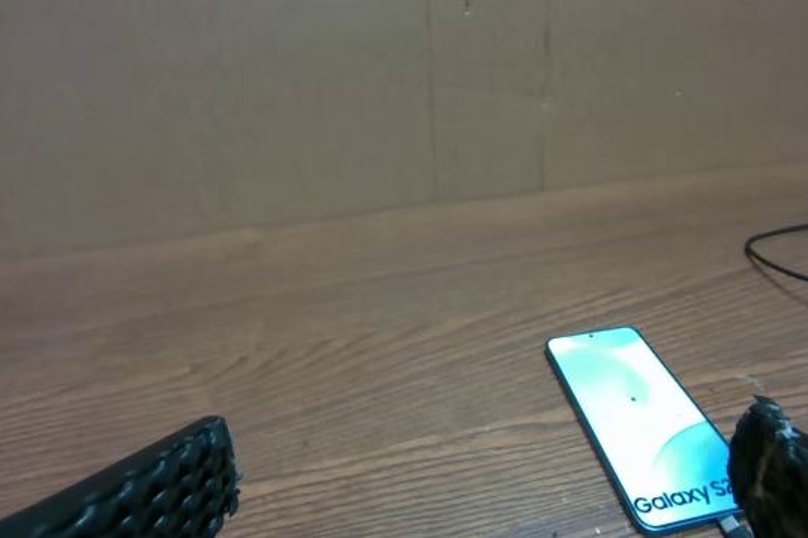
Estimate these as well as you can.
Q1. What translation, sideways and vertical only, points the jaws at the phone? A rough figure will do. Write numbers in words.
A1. right by one hundred thirteen millimetres / down by one hundred forty-nine millimetres

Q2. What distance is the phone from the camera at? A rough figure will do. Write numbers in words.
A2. two hundred eighty-eight millimetres

